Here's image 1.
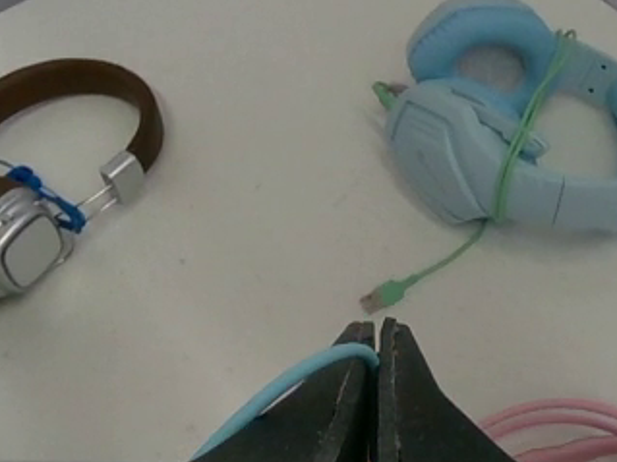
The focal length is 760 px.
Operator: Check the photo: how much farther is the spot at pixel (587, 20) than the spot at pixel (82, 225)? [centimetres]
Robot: 8.8 centimeters
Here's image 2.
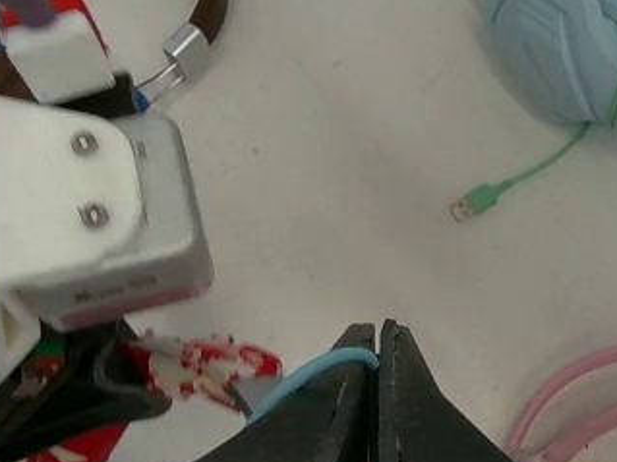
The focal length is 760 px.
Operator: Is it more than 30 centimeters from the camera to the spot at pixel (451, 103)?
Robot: yep
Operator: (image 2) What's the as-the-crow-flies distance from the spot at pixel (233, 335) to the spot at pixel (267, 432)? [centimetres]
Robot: 39.0 centimeters
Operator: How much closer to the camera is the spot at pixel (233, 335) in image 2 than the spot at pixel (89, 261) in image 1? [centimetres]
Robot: 9.7 centimeters
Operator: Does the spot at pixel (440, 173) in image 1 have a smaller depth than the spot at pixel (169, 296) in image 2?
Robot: nope
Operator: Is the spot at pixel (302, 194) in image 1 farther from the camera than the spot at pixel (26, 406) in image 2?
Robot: yep
